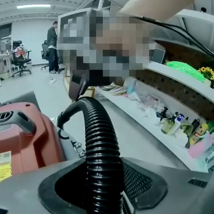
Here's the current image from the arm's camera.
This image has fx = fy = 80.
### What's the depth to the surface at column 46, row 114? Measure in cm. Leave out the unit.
73.3

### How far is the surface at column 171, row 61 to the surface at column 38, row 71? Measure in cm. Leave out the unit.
354.7

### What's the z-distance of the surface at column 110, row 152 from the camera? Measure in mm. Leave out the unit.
94

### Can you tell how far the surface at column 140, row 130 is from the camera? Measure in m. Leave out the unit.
0.808

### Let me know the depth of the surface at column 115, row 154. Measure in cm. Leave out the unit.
9.5

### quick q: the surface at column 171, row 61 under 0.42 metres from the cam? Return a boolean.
false

